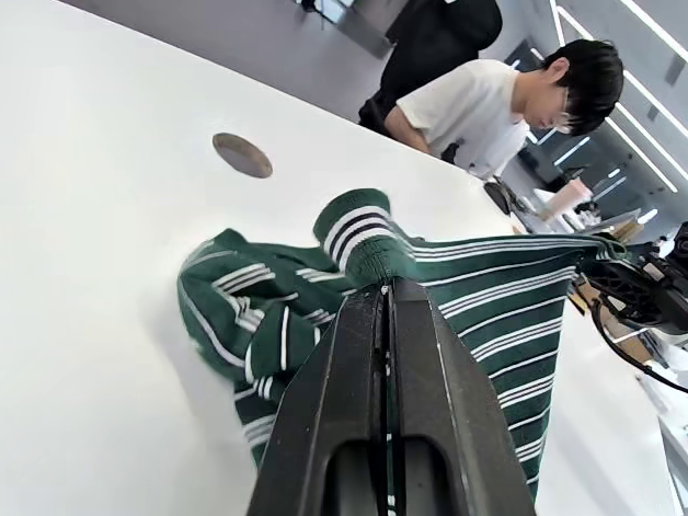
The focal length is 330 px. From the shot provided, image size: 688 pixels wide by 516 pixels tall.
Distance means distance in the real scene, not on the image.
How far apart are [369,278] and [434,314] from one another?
28mm

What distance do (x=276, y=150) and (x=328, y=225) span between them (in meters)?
0.294

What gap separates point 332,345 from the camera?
0.067 meters

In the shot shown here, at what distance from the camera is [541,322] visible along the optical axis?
0.147 metres

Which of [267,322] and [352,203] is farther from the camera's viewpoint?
[267,322]

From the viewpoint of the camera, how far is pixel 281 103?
44.4 cm

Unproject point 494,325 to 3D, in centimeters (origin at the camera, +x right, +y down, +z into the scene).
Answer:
(6.8, 3.1, 14.6)

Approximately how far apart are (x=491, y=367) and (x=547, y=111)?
1104mm

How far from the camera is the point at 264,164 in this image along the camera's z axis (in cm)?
34.6

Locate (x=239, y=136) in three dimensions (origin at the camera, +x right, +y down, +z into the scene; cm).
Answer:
(-10.4, -12.1, 34.4)

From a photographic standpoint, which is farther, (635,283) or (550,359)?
(635,283)

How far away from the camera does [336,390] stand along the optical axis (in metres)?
0.057

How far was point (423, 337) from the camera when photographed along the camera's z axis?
6.4cm

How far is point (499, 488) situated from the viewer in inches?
1.78

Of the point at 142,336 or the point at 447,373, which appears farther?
the point at 142,336

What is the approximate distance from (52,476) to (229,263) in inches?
4.20

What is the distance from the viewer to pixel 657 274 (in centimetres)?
26.7

